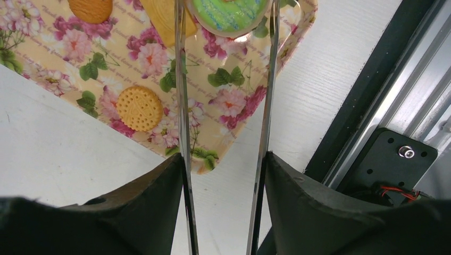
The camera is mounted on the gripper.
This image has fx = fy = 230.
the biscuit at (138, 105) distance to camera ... 238 millimeters
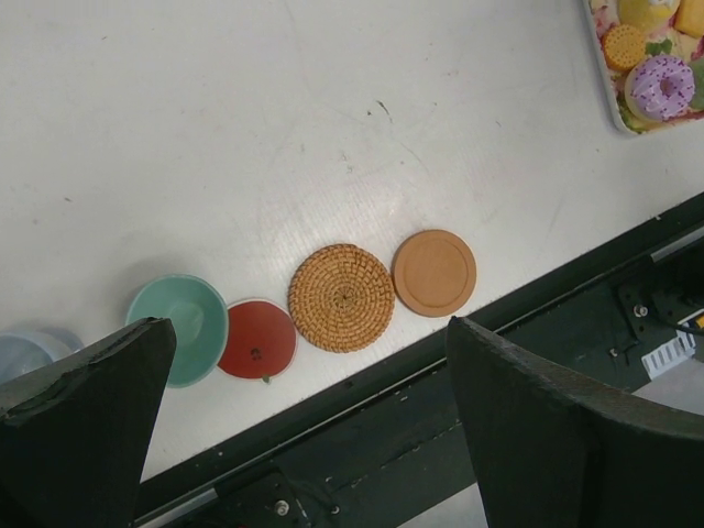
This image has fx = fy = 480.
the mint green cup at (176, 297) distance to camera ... 445 millimeters
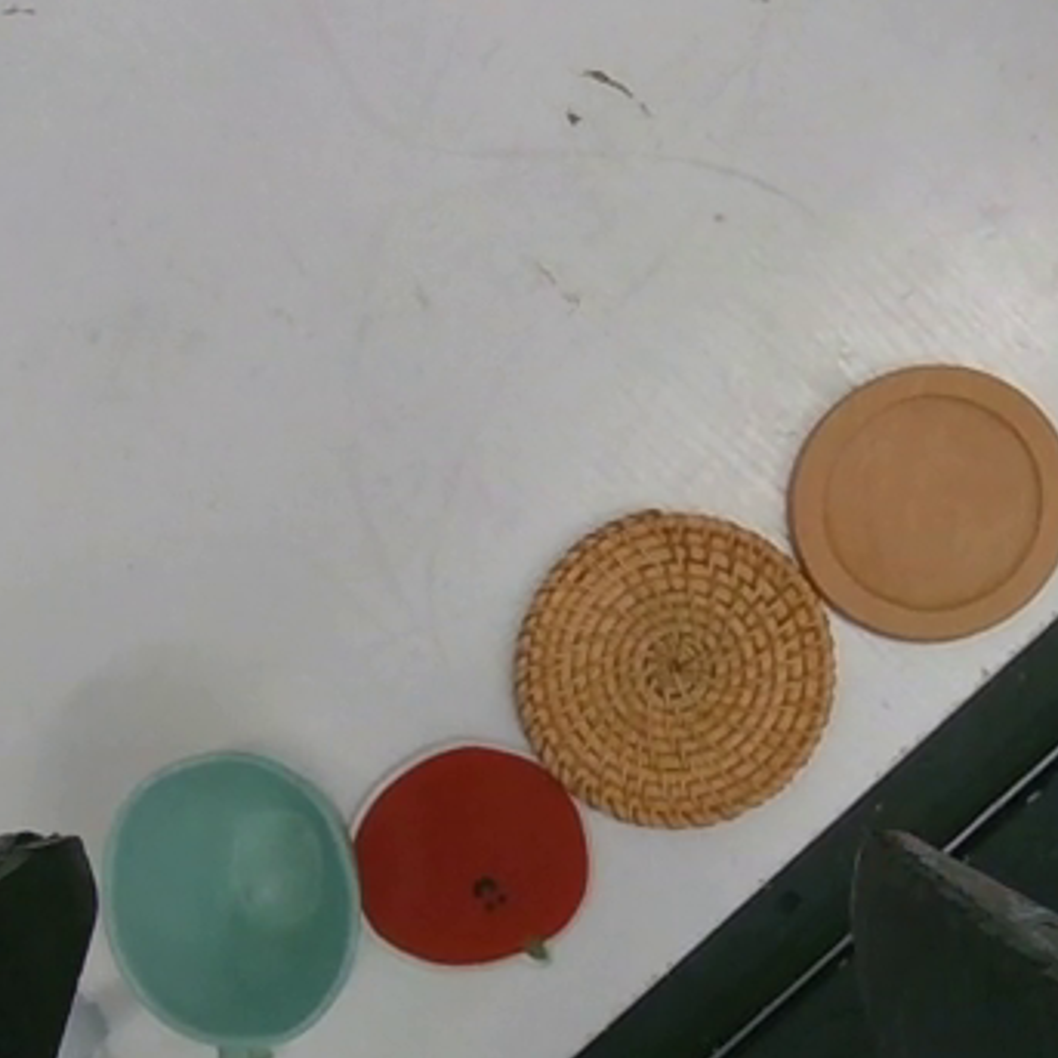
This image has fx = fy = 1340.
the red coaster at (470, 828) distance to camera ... 476 millimeters
